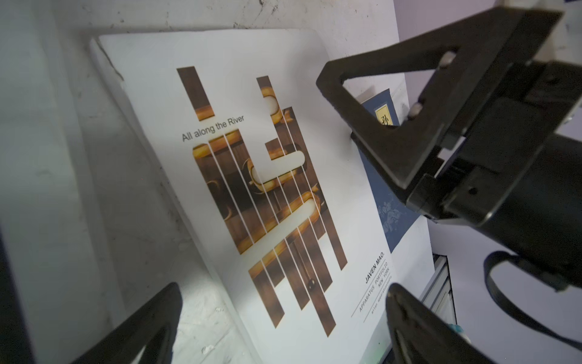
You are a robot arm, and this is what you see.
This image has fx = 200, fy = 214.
**Question:** How far is pixel [68, 47] from pixel [78, 72]?
a: 1.2 centimeters b: 2.2 centimeters
**Answer:** a

**Question:** How far is pixel [440, 141] from pixel [265, 110]?
a: 11.3 centimeters b: 6.0 centimeters
**Answer:** a

**Question:** How far is pixel [86, 23] from pixel [310, 138]?
a: 15.4 centimeters b: 4.0 centimeters c: 7.9 centimeters
**Answer:** a

**Question:** Give the depth of pixel [310, 138] relative to the camera.
a: 69.0 centimeters b: 133.6 centimeters c: 35.6 centimeters d: 18.4 centimeters
**Answer:** d

